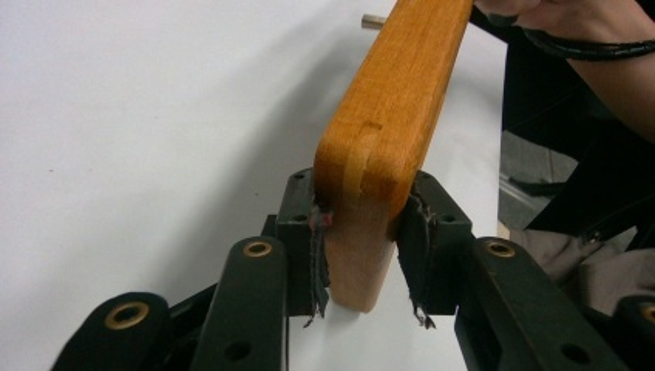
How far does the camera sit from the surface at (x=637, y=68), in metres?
0.310 m

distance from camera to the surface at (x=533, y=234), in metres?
0.370 m

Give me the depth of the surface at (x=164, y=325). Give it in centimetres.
5.6 cm

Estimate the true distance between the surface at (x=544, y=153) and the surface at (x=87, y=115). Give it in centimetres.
188.0 cm

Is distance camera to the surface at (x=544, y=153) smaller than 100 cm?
no

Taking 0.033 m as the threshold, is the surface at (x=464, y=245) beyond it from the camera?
yes

